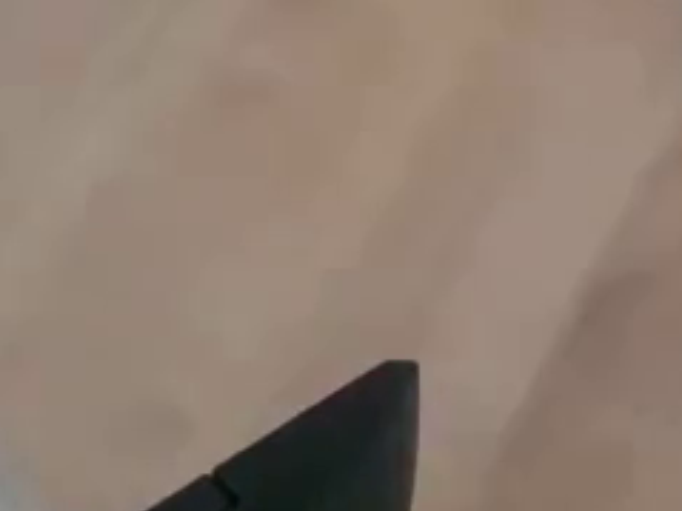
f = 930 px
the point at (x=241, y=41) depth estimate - 21 cm
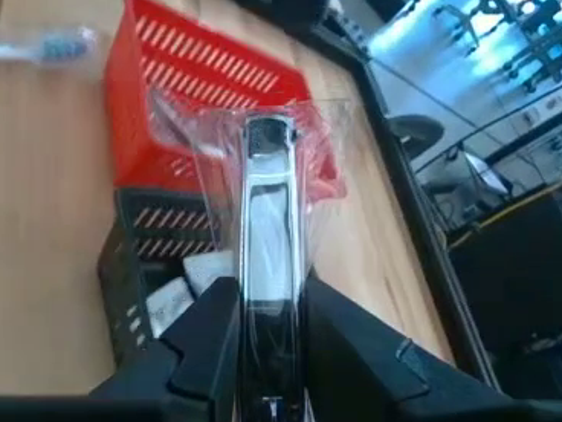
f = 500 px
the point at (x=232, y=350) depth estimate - 8 cm
